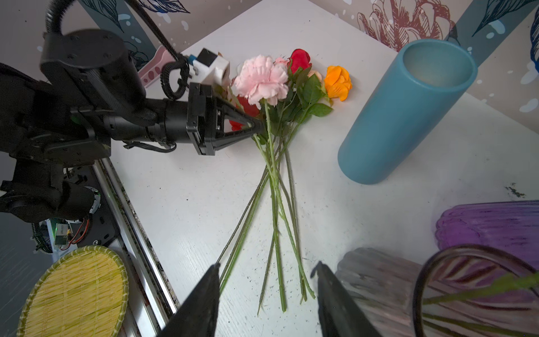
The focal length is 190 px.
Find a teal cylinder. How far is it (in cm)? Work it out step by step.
Pixel: (431, 73)
Opposite edges: (376, 87), (428, 132)
Size in pixels = sqrt((428 - 376)^2 + (132 - 87)^2) = 69 px
True size: about 7.8 cm
Distance from the camera = focal length * true size / size in pixels = 190 * 7.8 / 69 = 21.5 cm
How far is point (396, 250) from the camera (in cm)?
31.9
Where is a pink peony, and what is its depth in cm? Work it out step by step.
Pixel: (262, 77)
Opposite edges: (240, 71), (287, 93)
Size in pixels = sqrt((287 - 240)^2 + (93 - 71)^2) = 52 px
True size: about 7.5 cm
Distance from the camera = focal length * true size / size in pixels = 190 * 7.5 / 52 = 27.4 cm
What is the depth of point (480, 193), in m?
0.342
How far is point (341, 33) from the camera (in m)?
0.529
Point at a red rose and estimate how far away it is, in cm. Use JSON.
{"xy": [300, 56], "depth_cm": 39.8}
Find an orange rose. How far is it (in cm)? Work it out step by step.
Pixel: (337, 82)
Opposite edges: (324, 79), (351, 87)
Size in pixels = sqrt((351 - 324)^2 + (87 - 79)^2) = 28 px
True size: about 6.0 cm
Distance from the camera = focal length * true size / size in pixels = 190 * 6.0 / 28 = 40.7 cm
